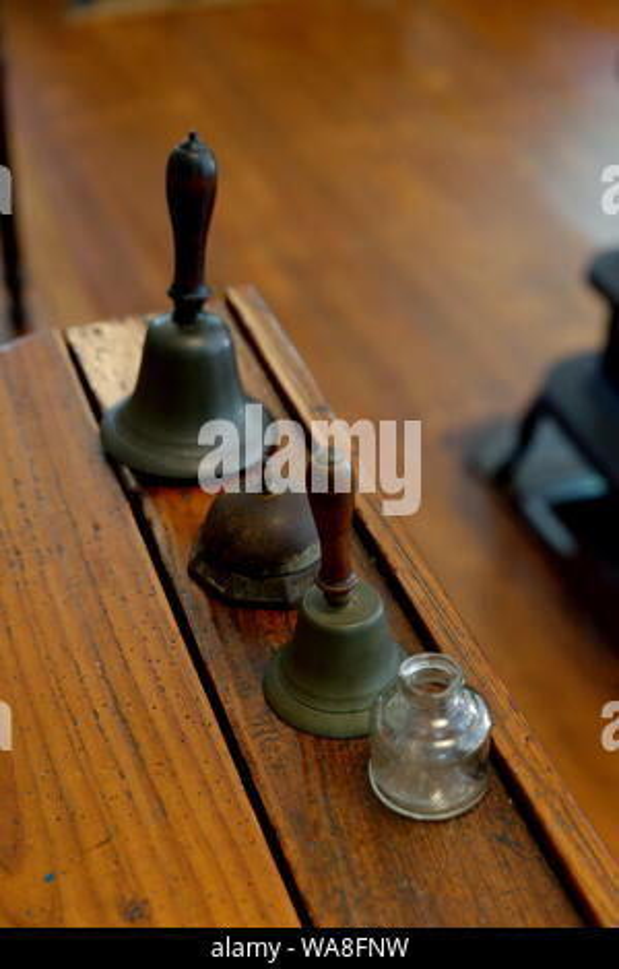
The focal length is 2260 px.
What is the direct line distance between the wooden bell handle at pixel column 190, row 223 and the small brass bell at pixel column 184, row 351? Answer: 7 cm
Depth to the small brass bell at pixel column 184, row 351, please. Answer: 109 cm
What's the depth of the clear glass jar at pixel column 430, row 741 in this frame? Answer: 92 cm
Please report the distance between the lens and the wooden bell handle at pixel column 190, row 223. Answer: 105 cm
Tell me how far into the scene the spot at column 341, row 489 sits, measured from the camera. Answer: 92 cm
